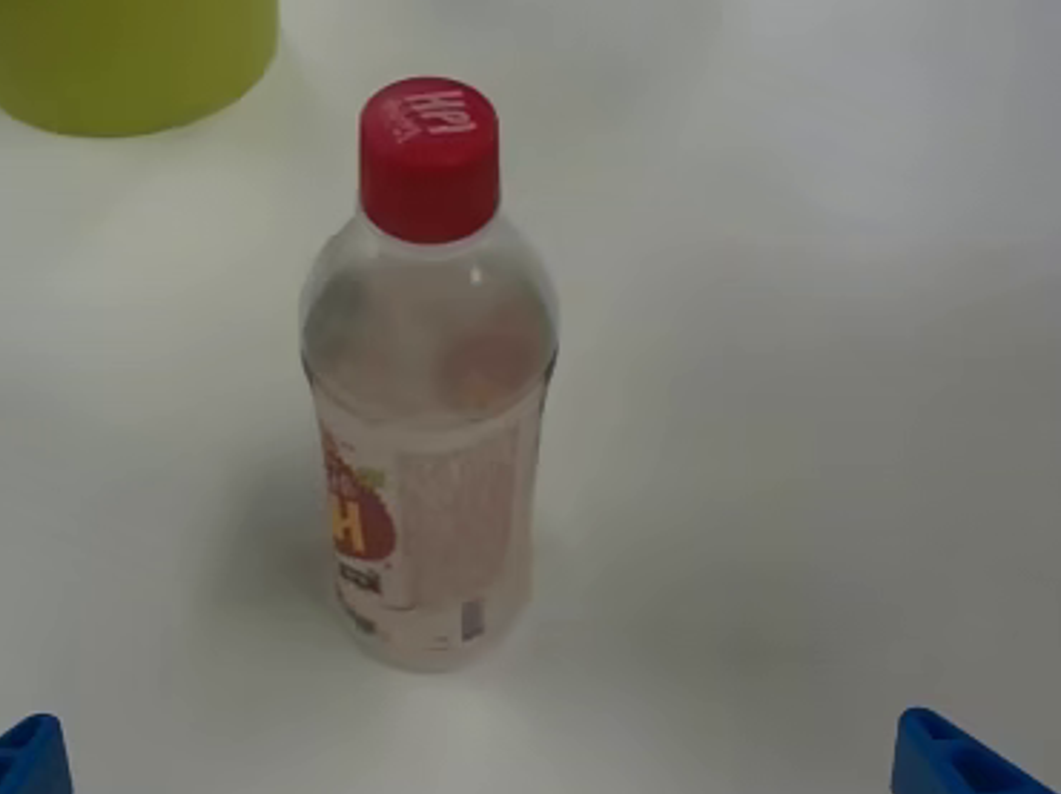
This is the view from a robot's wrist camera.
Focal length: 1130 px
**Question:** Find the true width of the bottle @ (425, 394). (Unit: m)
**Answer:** 0.063m

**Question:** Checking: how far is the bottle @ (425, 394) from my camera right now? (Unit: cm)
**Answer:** 27.3cm

